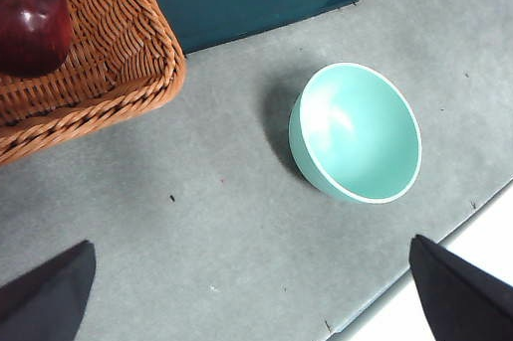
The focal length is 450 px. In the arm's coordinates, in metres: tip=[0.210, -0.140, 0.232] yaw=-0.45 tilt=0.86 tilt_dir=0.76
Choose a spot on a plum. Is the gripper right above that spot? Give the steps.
Plum: pixel (18, 23)
Spot straight below the gripper: (135, 311)
Gap right in the image ≈ -0.094 m
Gap up in the image ≈ 0.148 m
Image right, in the arm's axes = (cos(yaw), sin(yaw)) = (cos(-0.45), sin(-0.45)) = (0.900, -0.435)
Image up, in the arm's axes = (-sin(yaw), cos(yaw)) = (0.435, 0.900)
Move = gap right · image right + gap up · image up = -0.094 · (0.900, -0.435) + 0.148 · (0.435, 0.900) = (-0.020, 0.174) m
Target = tip + move = (0.210, -0.140) + (-0.020, 0.174) = (0.190, 0.034) m
Length of the move = √((-0.020)² + 0.174²) = 0.175 m
Lined up (within 0.02 m)? 0.175 ≥ 0.02, so no
